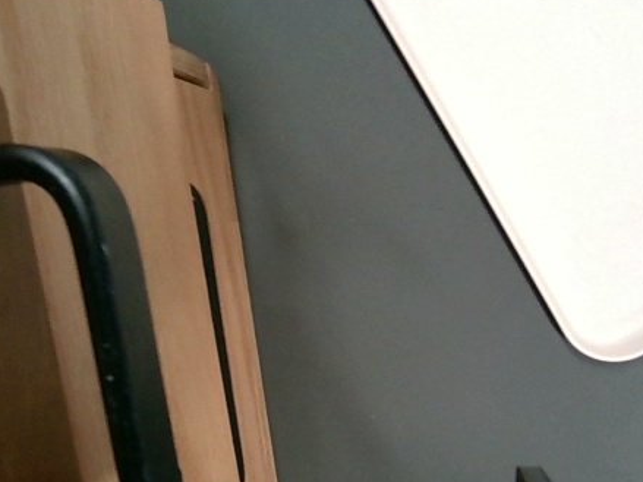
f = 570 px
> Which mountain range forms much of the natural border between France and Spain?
The Pyrenees
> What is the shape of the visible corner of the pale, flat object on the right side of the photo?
Rounded
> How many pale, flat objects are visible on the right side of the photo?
There is one pale, flat object on the right side.
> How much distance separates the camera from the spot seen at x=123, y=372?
11.0 centimetres
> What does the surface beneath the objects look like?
A plain, dark grey surface
